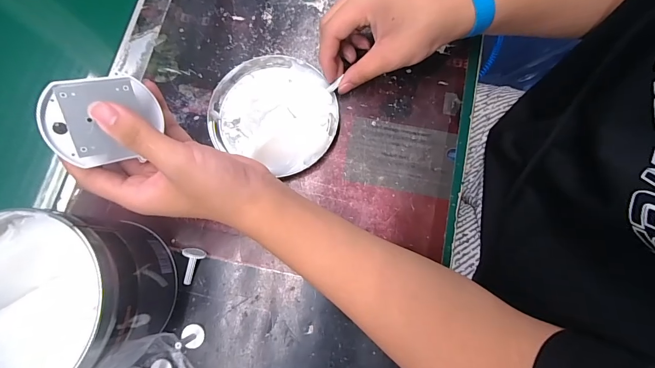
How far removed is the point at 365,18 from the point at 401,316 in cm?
24.3

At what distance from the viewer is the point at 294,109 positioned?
1.109 ft

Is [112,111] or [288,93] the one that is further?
[288,93]

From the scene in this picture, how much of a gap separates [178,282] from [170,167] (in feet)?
0.479

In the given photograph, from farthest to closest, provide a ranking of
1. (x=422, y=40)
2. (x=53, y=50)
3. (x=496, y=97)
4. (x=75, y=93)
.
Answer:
1. (x=53, y=50)
2. (x=496, y=97)
3. (x=422, y=40)
4. (x=75, y=93)

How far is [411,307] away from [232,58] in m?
0.303

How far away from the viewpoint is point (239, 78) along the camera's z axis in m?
0.346

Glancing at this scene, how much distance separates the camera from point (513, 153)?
41.1cm

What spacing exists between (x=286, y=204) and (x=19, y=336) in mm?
221

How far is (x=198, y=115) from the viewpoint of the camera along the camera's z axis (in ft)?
1.115

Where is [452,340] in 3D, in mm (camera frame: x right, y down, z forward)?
(90, 113, 234)

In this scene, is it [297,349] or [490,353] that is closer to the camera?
[490,353]

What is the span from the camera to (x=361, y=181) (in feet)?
1.057

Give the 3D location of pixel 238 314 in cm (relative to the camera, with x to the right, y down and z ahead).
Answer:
(-8.2, 12.0, 29.8)

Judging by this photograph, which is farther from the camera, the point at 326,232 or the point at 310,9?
the point at 310,9

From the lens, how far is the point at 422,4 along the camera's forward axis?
0.899 feet

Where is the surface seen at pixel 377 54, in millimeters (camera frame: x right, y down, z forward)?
(46, -119, 299)

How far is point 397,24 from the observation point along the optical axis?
0.279 meters

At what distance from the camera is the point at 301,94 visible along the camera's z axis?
0.340 meters

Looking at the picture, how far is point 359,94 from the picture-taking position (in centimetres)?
34.2

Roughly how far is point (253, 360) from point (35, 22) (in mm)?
861

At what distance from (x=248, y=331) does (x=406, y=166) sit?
0.709ft

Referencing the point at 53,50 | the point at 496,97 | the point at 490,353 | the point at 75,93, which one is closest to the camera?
the point at 75,93
